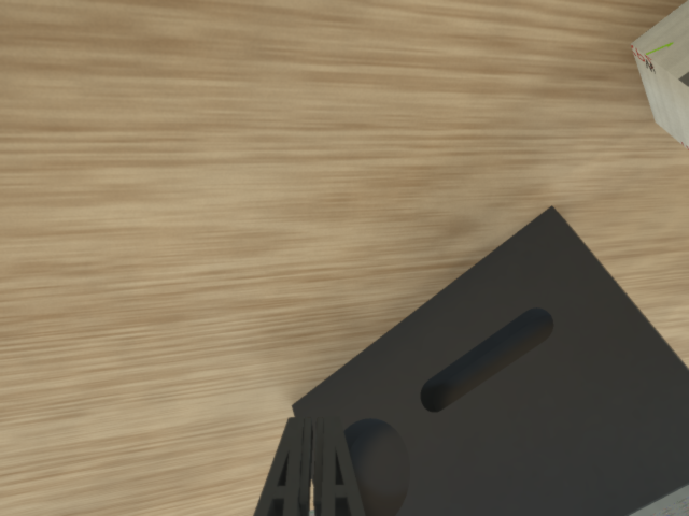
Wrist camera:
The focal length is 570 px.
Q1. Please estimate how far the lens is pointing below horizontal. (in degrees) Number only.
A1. 40

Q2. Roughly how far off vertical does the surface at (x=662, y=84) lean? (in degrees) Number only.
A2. 0

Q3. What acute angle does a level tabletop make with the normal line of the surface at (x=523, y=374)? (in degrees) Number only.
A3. 0

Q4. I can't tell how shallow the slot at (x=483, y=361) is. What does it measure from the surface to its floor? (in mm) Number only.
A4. 12

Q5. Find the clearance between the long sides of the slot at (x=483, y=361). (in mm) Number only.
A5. 16

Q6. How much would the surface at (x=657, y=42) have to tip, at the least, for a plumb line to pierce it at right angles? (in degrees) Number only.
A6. 90

